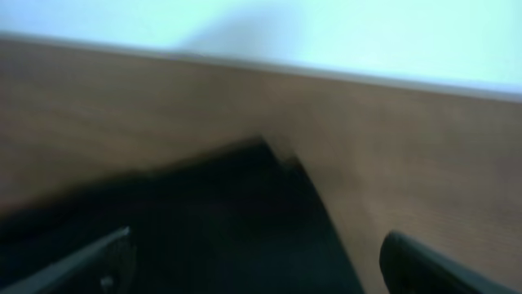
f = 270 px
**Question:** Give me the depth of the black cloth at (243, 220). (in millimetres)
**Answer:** 219

